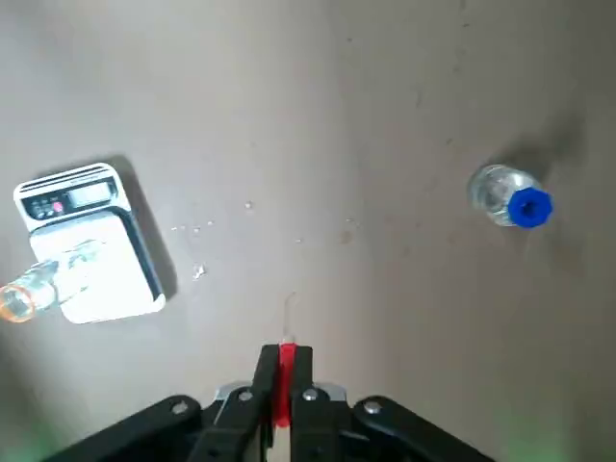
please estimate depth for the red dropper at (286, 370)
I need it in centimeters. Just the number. 13.6
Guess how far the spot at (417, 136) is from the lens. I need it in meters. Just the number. 0.421
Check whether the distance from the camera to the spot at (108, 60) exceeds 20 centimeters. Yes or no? Yes.
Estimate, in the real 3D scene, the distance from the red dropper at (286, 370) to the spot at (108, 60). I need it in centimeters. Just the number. 44.7
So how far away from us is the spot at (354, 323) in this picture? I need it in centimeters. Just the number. 50.4
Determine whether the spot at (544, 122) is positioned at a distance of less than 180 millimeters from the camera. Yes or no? No.
